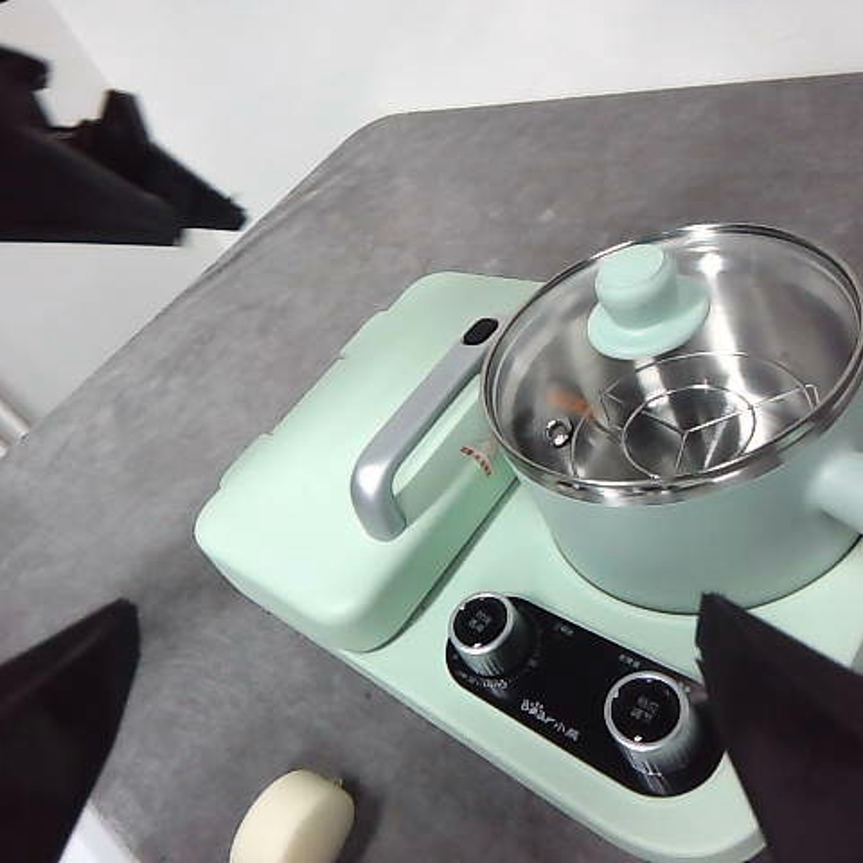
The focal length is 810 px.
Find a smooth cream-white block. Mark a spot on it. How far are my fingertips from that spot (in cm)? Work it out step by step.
Where the fingertips would meet: pixel (423, 623), depth ≈ 12.3 cm
Smooth cream-white block: pixel (297, 822), depth ≈ 38.2 cm
Forward = object depth - fingertip depth = 38.2 - 12.3 = 25.9 cm
Right of the fingertips ≈ -5.7 cm
Down from the fingertips ≈ 15.5 cm
Distance = √(forward² + right² + down²) = √(25.9² + (-5.7)² + 15.5²) = 30.7 cm
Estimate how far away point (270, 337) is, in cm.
79.7
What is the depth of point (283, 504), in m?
0.467
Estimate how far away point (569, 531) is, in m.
0.350
